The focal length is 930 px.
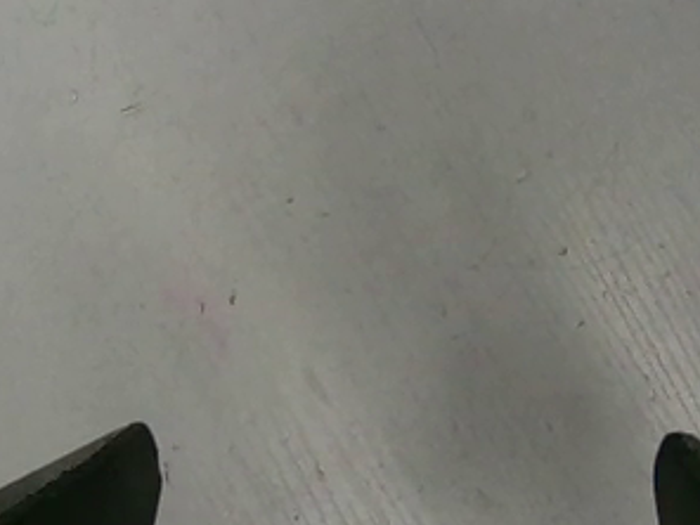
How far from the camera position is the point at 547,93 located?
0.27 meters

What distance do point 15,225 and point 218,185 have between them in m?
0.07

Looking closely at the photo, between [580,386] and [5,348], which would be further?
[5,348]

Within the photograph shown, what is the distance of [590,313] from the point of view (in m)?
0.26

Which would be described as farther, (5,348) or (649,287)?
(5,348)

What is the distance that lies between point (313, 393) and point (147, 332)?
0.182ft

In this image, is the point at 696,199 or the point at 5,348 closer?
the point at 696,199

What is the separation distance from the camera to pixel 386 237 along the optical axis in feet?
0.91

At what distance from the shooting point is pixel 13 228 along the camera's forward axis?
0.997ft

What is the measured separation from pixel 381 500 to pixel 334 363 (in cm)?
4.3

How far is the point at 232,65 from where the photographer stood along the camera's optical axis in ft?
0.96

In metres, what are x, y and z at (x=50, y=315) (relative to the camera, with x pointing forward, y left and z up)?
(0.298, 0.092, -0.017)

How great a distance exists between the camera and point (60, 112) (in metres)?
0.30

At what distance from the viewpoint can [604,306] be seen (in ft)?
0.86

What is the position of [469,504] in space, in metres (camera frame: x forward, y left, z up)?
(0.264, -0.035, -0.071)

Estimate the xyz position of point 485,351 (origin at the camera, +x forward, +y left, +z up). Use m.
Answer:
(0.267, -0.040, -0.026)

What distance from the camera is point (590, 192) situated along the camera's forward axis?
0.27m

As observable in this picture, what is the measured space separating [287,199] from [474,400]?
82 millimetres

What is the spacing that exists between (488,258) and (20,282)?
14.7 cm

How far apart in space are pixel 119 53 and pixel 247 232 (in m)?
0.07

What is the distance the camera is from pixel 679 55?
0.26 m
